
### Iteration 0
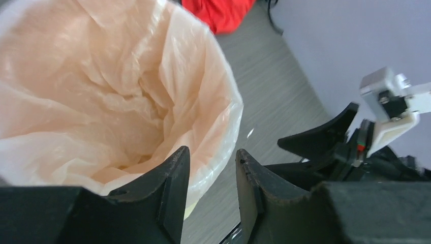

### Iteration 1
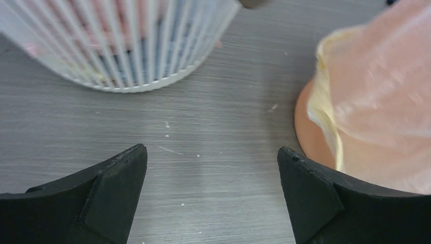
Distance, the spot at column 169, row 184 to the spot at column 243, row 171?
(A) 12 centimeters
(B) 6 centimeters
(A)

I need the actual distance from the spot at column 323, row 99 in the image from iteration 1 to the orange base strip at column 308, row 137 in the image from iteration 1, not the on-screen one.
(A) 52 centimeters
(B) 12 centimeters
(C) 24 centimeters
(B)

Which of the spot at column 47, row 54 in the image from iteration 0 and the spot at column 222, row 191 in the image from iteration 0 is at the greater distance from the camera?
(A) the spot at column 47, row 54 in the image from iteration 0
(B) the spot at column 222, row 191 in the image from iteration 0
(B)

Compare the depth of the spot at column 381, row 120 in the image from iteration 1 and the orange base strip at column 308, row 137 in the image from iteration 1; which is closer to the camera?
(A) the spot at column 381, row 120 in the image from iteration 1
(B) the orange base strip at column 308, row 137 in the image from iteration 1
(A)

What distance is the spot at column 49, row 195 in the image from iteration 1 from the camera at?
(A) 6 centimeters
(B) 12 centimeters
(A)

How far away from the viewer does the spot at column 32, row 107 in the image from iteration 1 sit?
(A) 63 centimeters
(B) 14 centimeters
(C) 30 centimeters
(C)

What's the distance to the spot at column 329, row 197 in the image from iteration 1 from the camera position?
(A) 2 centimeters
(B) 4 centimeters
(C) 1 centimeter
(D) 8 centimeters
(D)

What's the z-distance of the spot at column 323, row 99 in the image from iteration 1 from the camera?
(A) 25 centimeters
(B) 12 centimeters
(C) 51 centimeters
(A)

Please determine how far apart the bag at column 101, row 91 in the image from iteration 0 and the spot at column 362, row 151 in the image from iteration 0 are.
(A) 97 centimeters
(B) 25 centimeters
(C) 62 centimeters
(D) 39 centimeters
(D)

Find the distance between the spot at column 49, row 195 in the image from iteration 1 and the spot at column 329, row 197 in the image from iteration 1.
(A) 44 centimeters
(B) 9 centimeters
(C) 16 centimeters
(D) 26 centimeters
(B)

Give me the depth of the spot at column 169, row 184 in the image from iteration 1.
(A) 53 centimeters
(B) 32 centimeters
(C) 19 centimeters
(B)

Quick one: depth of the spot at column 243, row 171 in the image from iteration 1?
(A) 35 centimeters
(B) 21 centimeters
(A)

